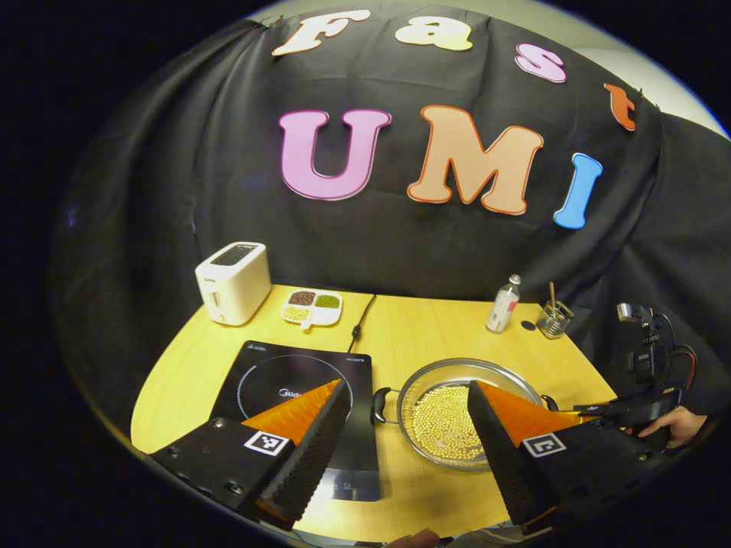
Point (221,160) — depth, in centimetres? 62.3
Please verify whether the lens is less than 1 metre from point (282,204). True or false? true
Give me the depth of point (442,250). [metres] 0.688
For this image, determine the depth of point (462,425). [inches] 13.0
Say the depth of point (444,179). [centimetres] 56.8
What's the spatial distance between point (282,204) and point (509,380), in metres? 0.779
